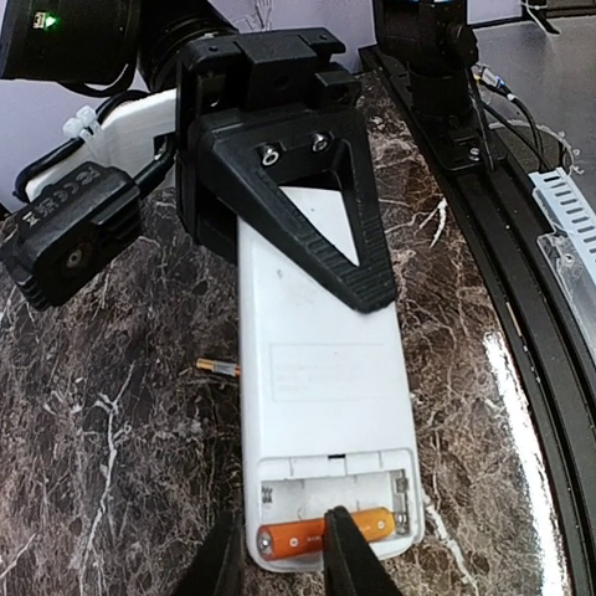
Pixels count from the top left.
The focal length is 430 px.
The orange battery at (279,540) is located 0.5 in from the end effector's fingertips.
